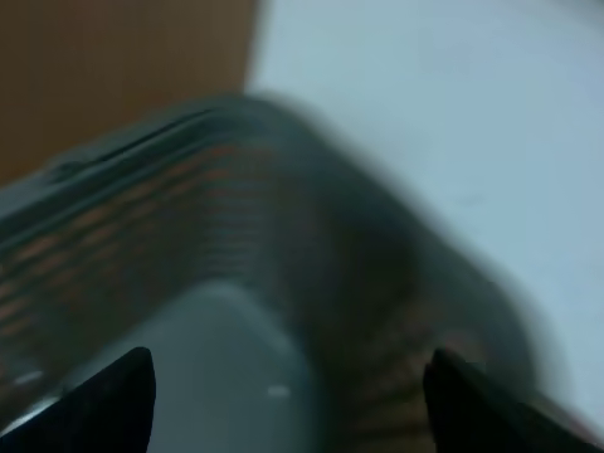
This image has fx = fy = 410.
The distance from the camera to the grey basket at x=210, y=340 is 17.0 in.
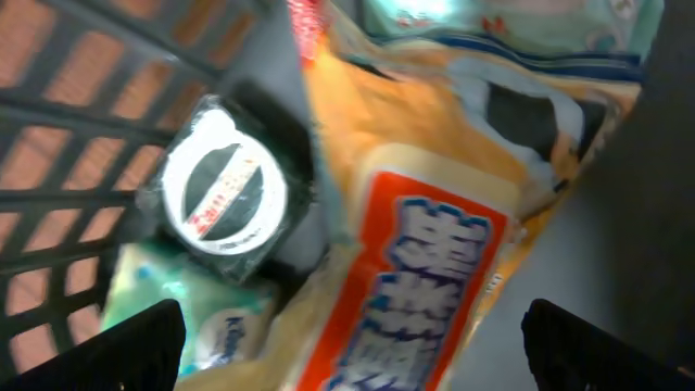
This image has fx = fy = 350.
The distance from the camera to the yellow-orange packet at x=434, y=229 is 3.2 in.
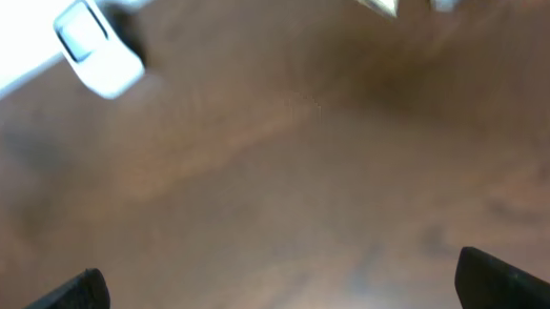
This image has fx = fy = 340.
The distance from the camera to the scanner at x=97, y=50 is 20.3 in.
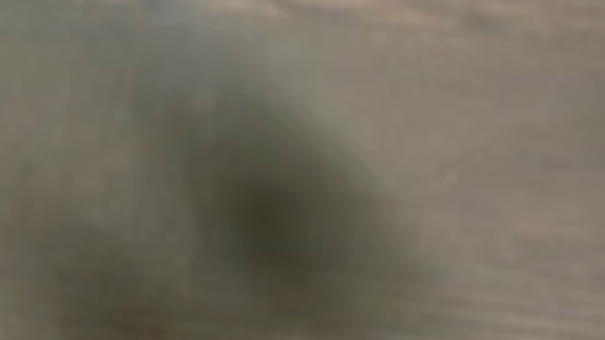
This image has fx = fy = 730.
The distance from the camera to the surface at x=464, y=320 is 12.1 in.
